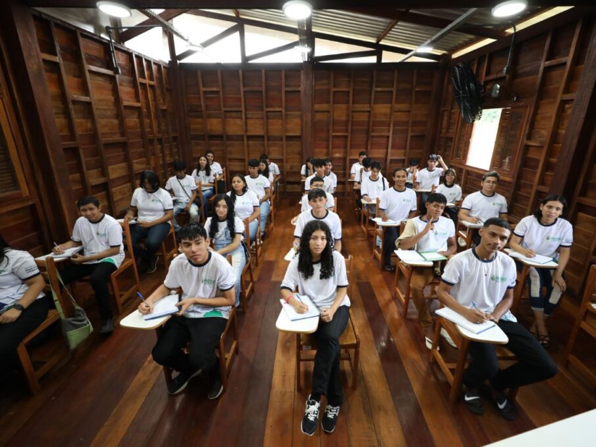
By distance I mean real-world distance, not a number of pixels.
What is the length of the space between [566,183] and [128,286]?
5861mm

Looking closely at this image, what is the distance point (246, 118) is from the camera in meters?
7.82

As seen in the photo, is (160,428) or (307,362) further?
(307,362)

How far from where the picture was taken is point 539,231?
9.87 feet

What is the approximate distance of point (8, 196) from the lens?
3165mm

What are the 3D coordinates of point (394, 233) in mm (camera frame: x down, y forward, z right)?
(142, 4161, 1429)

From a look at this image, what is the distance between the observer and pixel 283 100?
24.8ft

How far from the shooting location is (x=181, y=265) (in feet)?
7.54

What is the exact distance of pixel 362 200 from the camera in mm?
5163

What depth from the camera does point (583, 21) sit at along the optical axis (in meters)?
3.43

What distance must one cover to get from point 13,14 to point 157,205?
2.43 m

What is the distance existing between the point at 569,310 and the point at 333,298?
3.11 meters

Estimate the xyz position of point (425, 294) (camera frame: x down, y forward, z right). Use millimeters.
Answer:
(919, 3616, 1642)

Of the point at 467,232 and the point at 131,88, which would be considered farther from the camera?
the point at 131,88

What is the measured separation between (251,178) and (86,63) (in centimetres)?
296

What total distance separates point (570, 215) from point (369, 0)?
3.65m

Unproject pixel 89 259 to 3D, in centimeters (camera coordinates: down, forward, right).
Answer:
(39, 311, -224)

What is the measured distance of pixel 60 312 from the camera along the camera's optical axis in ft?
8.45

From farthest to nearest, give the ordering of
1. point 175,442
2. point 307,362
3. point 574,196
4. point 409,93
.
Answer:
point 409,93 > point 574,196 > point 307,362 > point 175,442

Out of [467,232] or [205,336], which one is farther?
[467,232]

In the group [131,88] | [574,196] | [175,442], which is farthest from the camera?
[131,88]

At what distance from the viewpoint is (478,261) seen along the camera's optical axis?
2197 mm

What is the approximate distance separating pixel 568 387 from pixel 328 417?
2.07m
